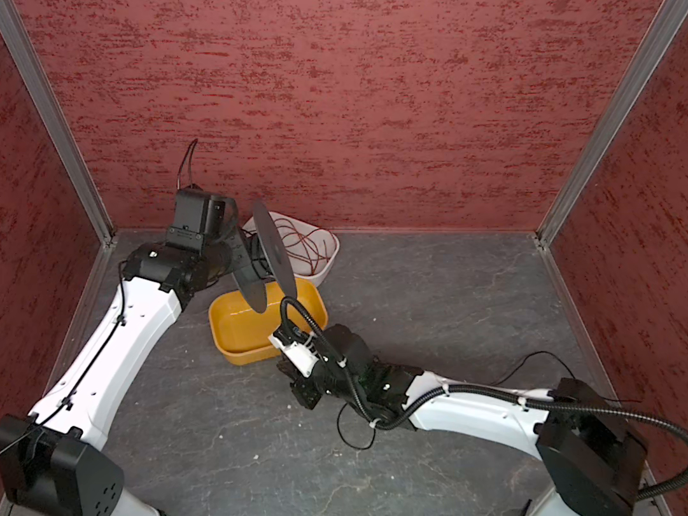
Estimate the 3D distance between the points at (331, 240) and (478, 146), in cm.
40.1
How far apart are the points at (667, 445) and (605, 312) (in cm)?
29.6
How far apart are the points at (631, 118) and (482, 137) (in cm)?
28.9
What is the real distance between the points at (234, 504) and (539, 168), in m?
1.001
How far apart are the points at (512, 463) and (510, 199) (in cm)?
64.8
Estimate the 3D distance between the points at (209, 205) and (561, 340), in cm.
86.0
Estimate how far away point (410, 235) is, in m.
1.249
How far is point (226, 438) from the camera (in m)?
0.893
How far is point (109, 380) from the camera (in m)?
0.458
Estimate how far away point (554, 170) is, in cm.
112.0
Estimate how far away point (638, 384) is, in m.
0.933
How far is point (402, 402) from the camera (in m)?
0.605
